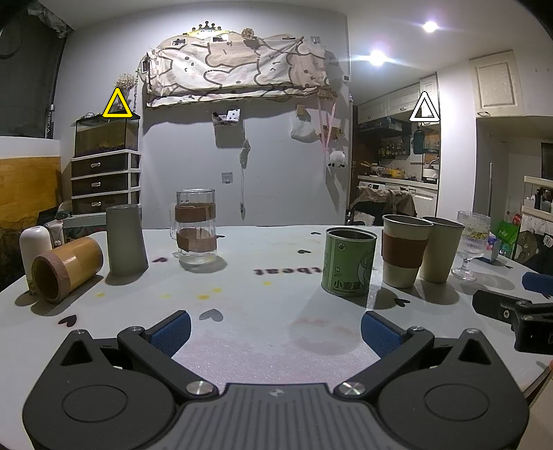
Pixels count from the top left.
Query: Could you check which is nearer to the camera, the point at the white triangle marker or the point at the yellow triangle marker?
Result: The point at the yellow triangle marker
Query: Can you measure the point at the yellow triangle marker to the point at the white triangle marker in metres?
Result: About 2.44 m
